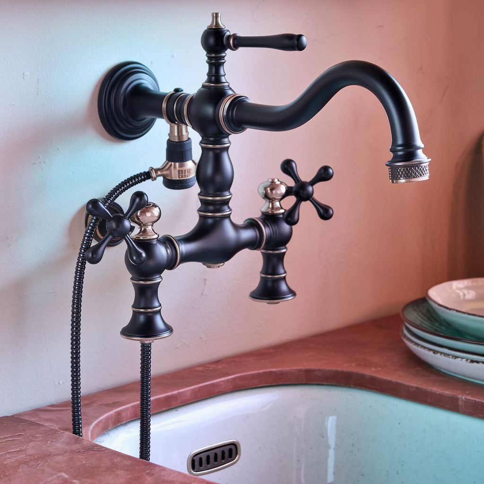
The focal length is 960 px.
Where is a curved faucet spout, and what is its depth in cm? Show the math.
Location: (325, 92)
Edges: (241, 98), (417, 124)
Apparent size = sqrt((417 - 241)^2 + (124 - 98)^2) = 178 px
True size: about 15.7 cm
Depth = focal length * true size / apparent size = 960 * 15.7 / 178 = 84.7 cm
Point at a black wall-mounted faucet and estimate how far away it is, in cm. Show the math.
Location: (217, 168)
Edges: (75, 287), (376, 67)
Apparent size = sqrt((376 - 75)^2 + (287 - 67)^2) = 373 px
True size: about 37.7 cm
Depth = focal length * true size / apparent size = 960 * 37.7 / 373 = 97.0 cm
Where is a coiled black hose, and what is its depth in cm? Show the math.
Location: (78, 301)
Edges: (73, 432), (123, 181)
Apparent size = sqrt((123 - 73)^2 + (432 - 181)^2) = 256 px
True size: about 25.8 cm
Depth = focal length * true size / apparent size = 960 * 25.8 / 256 = 96.8 cm
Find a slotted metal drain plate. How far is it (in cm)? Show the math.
Location: (213, 458)
Edges: (186, 467), (240, 447)
Apparent size = sqrt((240 - 186)^2 + (467 - 447)^2) = 58 px
True size: about 6.6 cm
Depth = focal length * true size / apparent size = 960 * 6.6 / 58 = 109.2 cm
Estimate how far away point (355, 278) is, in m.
1.371
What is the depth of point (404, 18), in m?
1.366
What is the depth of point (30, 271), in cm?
102.1
